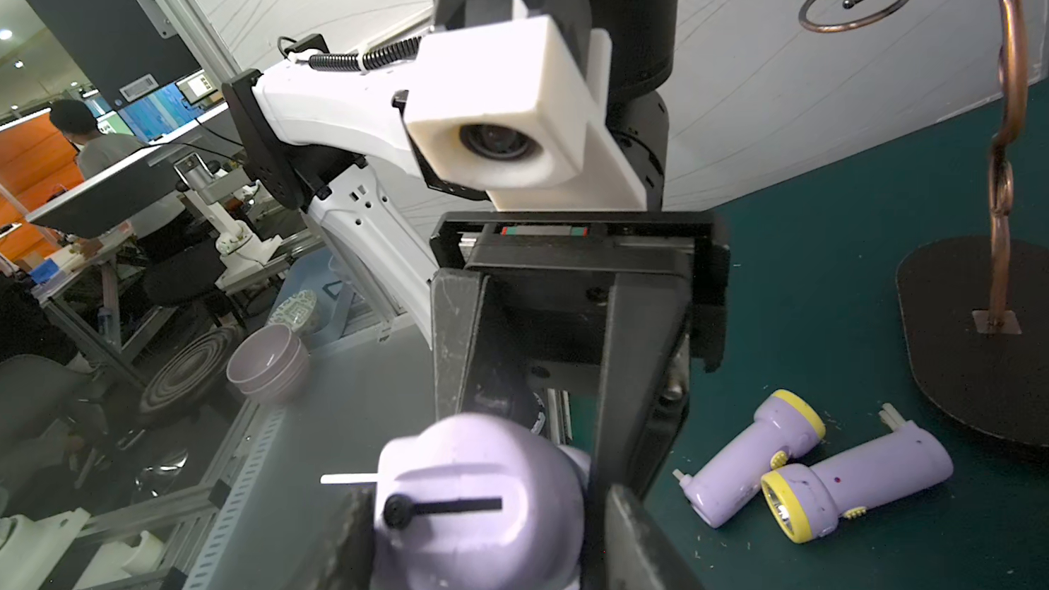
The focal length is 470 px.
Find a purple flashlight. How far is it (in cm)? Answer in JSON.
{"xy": [786, 429], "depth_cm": 39.9}
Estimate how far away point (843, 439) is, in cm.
40.6
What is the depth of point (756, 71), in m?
0.658
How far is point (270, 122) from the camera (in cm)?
38.4
